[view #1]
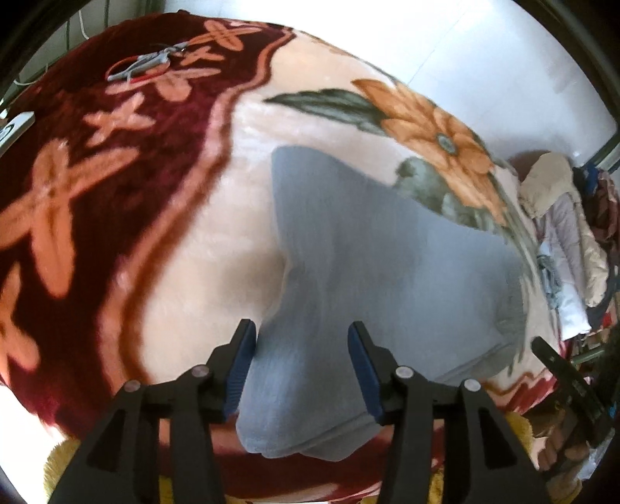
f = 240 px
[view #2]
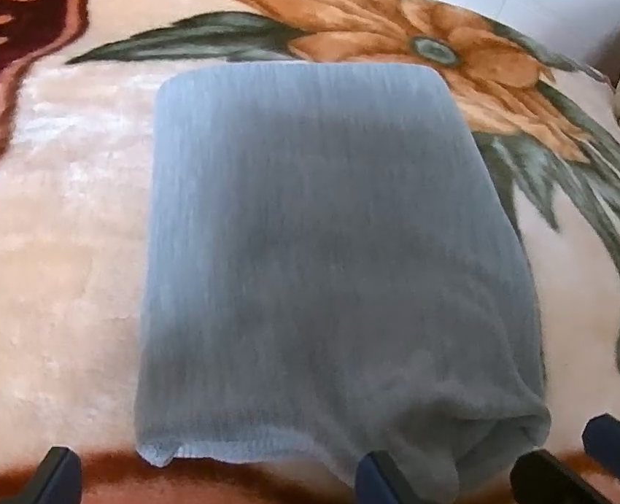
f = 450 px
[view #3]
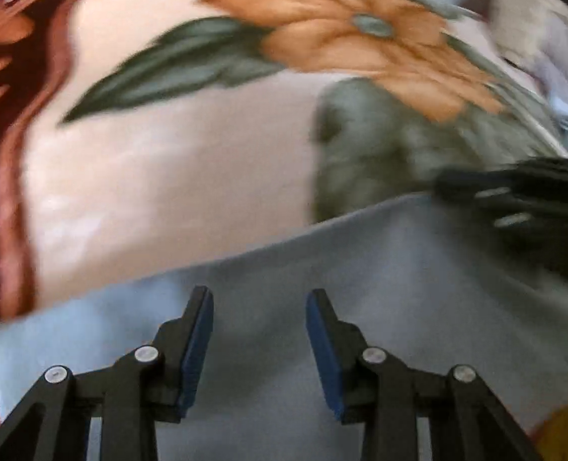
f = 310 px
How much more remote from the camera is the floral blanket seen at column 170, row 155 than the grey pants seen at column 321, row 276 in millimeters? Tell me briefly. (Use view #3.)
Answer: Just about 36 millimetres.
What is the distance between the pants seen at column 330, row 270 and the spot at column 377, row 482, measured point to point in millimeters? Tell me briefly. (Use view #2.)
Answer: ~88 millimetres
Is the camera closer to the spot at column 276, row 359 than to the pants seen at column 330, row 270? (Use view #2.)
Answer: Yes
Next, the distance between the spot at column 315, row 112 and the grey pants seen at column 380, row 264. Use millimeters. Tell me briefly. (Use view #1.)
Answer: It comes to 231 millimetres.
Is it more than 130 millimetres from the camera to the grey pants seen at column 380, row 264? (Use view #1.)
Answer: Yes
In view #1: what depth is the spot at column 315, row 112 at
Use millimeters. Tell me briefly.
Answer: 273 millimetres or so.
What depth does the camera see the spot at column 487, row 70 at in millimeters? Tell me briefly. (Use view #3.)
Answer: About 433 millimetres.
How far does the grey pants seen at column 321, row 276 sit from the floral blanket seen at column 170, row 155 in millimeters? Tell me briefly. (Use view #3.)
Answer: Just about 117 millimetres.
